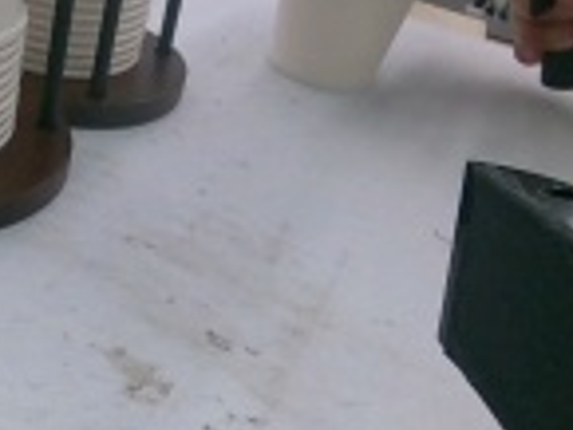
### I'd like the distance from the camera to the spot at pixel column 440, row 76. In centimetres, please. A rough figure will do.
~50 cm

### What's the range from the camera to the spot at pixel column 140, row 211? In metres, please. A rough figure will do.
~0.30 m

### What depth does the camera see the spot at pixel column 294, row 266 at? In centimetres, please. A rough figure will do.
~30 cm

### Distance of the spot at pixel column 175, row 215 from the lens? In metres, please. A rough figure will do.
~0.30 m

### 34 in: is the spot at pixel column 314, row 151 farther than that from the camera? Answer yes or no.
no

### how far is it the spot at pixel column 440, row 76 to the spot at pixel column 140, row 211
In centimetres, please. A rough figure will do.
~25 cm

